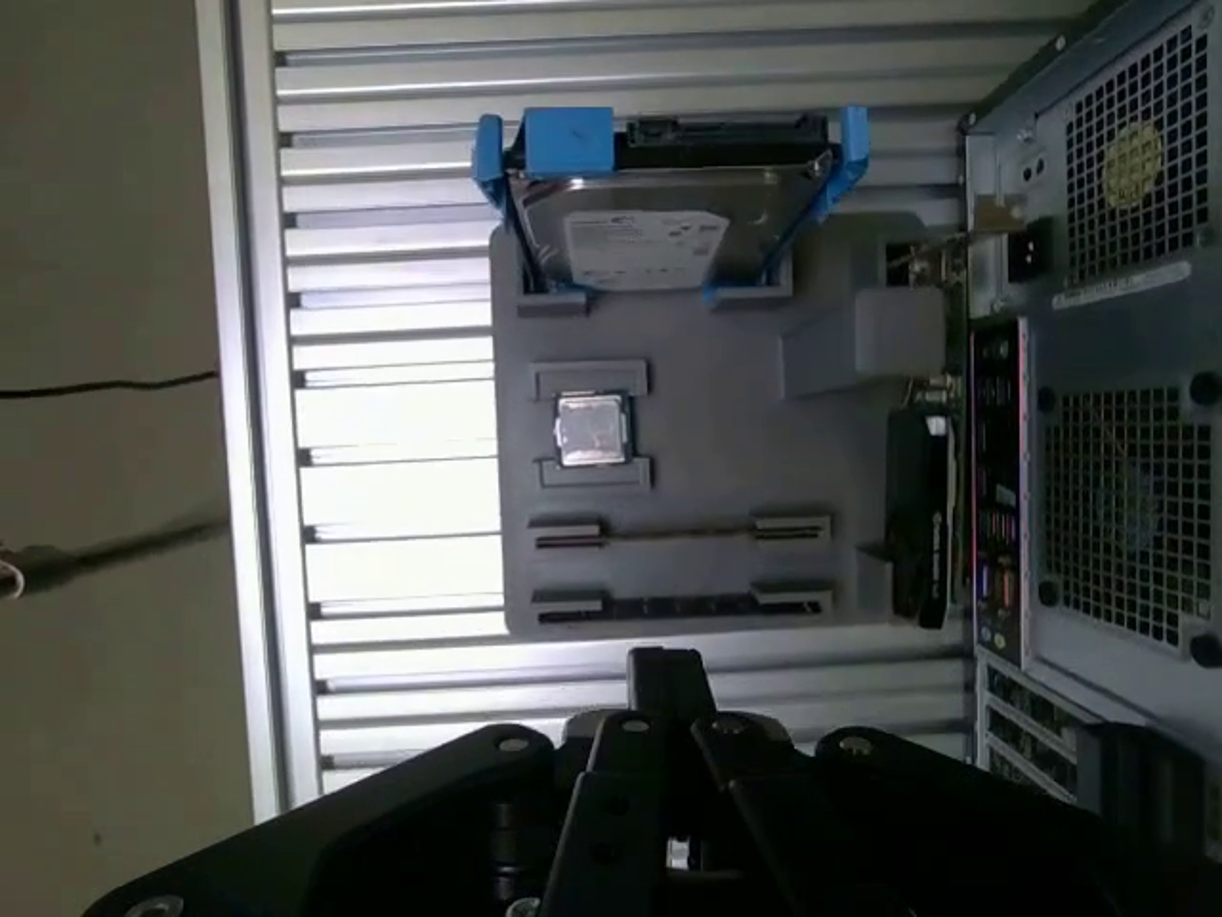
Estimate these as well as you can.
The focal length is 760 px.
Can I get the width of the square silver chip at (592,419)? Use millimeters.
35
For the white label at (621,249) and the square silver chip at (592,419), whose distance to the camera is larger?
square silver chip
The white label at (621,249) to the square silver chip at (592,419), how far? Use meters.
0.093
